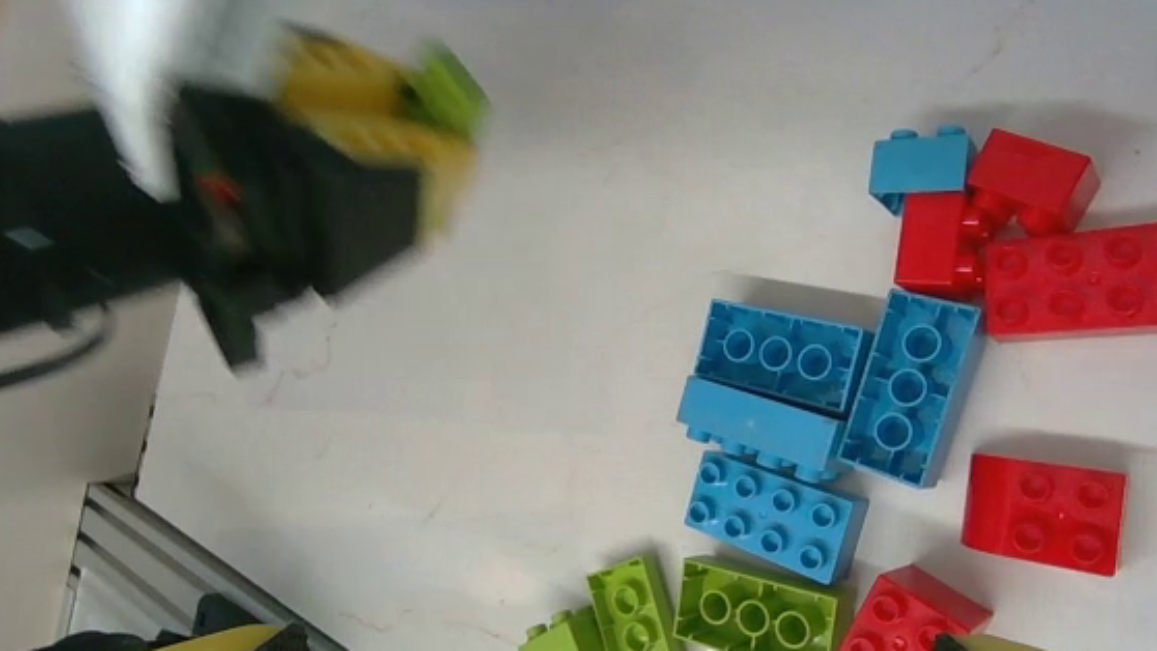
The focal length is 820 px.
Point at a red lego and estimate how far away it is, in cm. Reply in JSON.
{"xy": [1048, 513], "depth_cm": 25.4}
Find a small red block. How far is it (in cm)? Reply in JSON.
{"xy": [1037, 181], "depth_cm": 25.4}
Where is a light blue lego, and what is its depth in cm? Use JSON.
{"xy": [932, 341], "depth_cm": 28.2}
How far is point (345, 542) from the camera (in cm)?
47.9
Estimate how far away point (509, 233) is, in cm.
42.5
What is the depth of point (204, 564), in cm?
56.2
